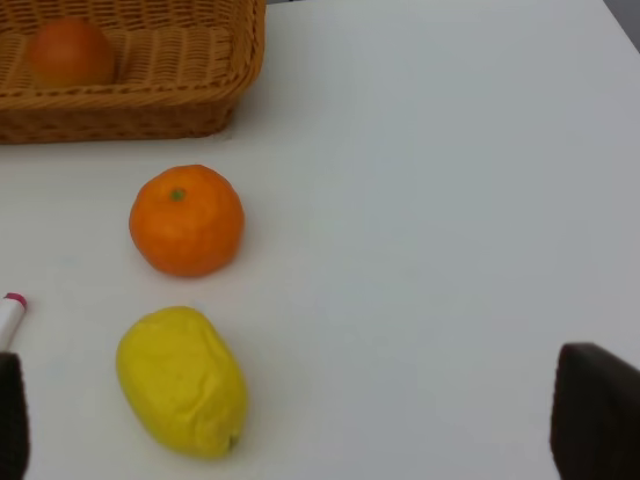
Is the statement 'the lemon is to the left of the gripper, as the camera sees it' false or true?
true

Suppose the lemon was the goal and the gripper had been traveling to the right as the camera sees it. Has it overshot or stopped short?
overshot

